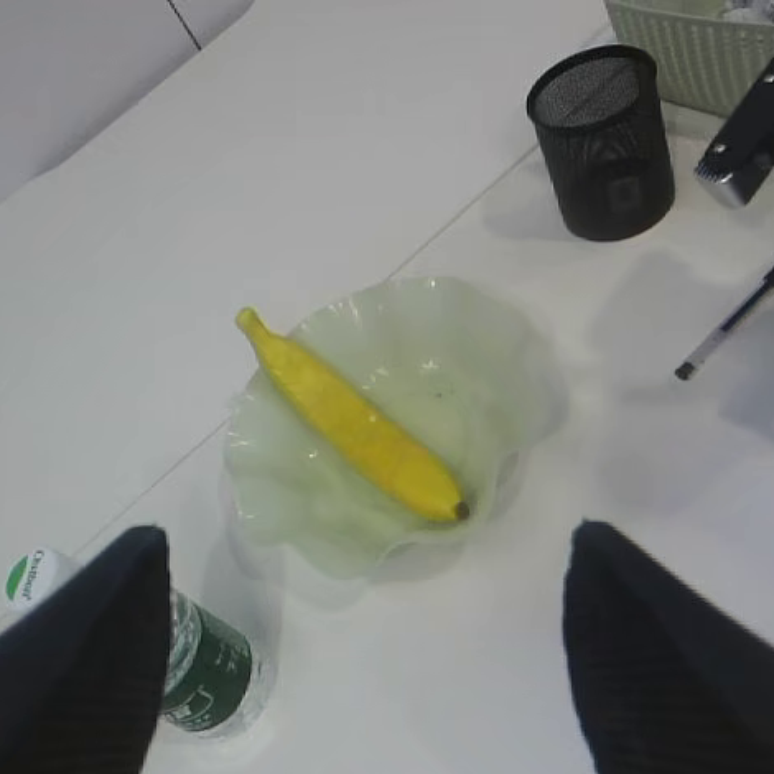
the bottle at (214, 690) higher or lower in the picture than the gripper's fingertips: lower
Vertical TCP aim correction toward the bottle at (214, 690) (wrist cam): down
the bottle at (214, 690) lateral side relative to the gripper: left
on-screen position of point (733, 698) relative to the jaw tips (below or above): below
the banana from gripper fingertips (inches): 15.9
